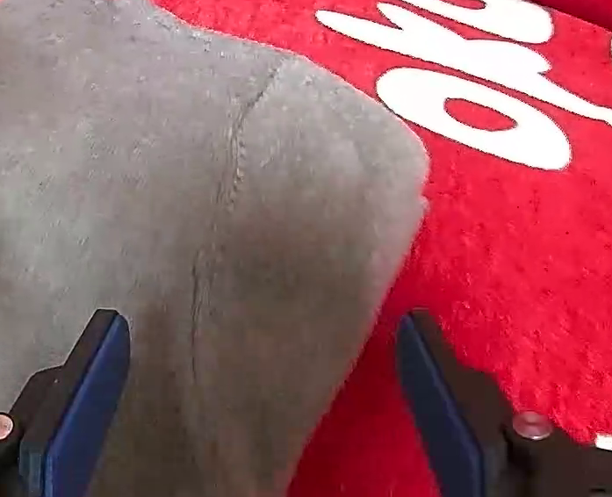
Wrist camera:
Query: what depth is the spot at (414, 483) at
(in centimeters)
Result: 18.0 centimeters
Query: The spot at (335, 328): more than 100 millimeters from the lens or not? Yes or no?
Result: yes
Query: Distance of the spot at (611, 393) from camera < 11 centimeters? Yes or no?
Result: no
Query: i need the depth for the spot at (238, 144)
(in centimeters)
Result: 19.0 centimeters
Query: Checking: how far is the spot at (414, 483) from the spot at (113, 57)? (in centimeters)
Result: 20.9 centimeters
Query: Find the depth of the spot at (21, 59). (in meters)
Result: 0.194 meters
